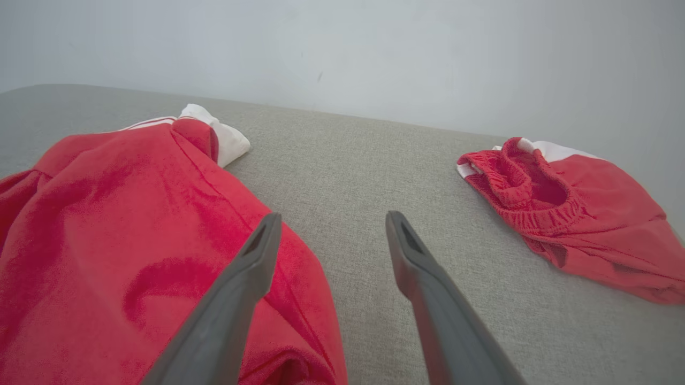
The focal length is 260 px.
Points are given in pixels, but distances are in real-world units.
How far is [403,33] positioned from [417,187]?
309 mm

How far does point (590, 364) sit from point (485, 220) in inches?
4.79

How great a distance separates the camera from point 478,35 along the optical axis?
39.6 cm

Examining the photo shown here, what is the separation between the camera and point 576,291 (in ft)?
0.62

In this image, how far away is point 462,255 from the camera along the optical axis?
205 millimetres

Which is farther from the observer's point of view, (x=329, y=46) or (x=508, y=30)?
(x=329, y=46)

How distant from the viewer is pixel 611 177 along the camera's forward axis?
0.24 metres

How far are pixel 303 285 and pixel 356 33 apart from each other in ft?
1.45

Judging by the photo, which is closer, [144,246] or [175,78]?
[144,246]

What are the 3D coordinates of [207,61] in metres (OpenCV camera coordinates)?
(-0.271, -0.298, 0.511)

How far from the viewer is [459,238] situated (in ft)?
0.71

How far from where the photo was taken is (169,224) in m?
0.18

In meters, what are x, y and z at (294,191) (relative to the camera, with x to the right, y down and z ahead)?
(-0.045, -0.018, 0.242)

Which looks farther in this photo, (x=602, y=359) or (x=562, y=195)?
(x=562, y=195)

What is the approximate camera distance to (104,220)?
176mm

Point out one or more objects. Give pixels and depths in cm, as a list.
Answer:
- elastic waistband (561, 213): 18.8 cm

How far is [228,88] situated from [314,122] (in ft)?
1.01

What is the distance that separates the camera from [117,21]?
493 mm
